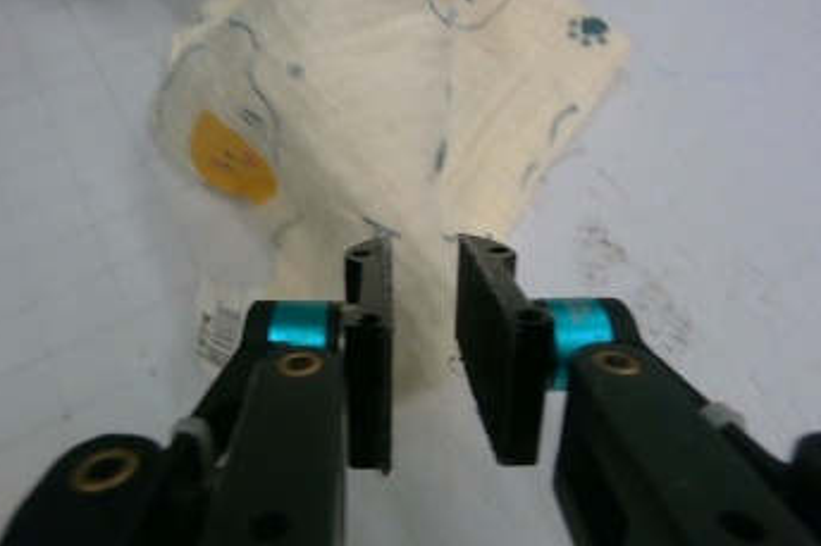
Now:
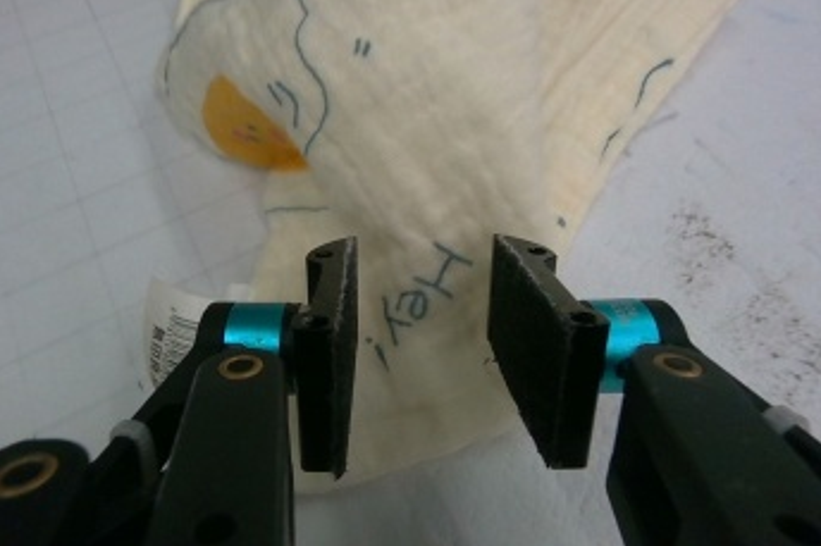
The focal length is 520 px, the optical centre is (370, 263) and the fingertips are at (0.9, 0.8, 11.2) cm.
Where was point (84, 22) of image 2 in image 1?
[90, 75]
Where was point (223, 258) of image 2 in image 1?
[219, 270]
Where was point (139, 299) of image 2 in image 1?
[150, 304]
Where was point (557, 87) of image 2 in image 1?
[487, 128]
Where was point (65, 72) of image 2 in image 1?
[75, 117]
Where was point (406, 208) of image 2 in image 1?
[364, 213]
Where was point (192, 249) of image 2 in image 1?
[192, 263]
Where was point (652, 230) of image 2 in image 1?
[563, 240]
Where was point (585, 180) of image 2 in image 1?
[508, 203]
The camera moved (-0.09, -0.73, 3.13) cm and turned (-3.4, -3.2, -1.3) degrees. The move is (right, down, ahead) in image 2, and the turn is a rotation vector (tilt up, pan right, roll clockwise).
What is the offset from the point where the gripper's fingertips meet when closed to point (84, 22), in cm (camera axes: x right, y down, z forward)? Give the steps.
In image 1: (90, 75)
Lens distortion: small
With the camera's turn undone = (90, 75) rotated by (3.4, 3.2, 1.3) degrees = (125, 39)
Disparity in x = 125 - 84 = 41 px
Pixels from centre = 125 - 370 = -245 px
Depth = (focal length * move right - pixels from centre * move ahead) / disparity = (520 * (-0.09) - (-245) * 3.13) / 41 = (-46.8 - (-766.85)) / 41 = 720.05 / 41 = 17.6 cm
Right of the camera: about -9.8 cm
Down from the camera: about -8.3 cm
Offset = (right, down, depth) - fingertips = (-9.8, -8.3, 17.6) - (0.9, 0.8, 11.2) = (-10.7, -9.1, 6.4) cm
Between the fingers? no
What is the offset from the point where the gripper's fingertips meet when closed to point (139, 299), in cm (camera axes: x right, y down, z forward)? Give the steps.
In image 1: (150, 304)
Lens distortion: small
With the camera's turn undone = (150, 304) rotated by (3.4, 3.2, 1.3) degrees = (184, 268)
Disparity in x = 184 - 139 = 45 px
Pixels from centre = 184 - 370 = -186 px
Depth = (focal length * move right - pixels from centre * move ahead) / disparity = (520 * (-0.09) - (-186) * 3.13) / 45 = (-46.8 - (-582.18)) / 45 = 535.38 / 45 = 11.9 cm
Right of the camera = (x - centre x) * depth / focal length = (139 - 370) * 11.9 / 520 = -5.3 cm
Down from the camera = (y - centre y) * depth / focal length = (299 - 263) * 11.9 / 520 = 0.8 cm
Offset = (right, down, depth) - fingertips = (-5.3, 0.8, 11.9) - (0.9, 0.8, 11.2) = (-6.2, 0.0, 0.7) cm
Between the fingers? no
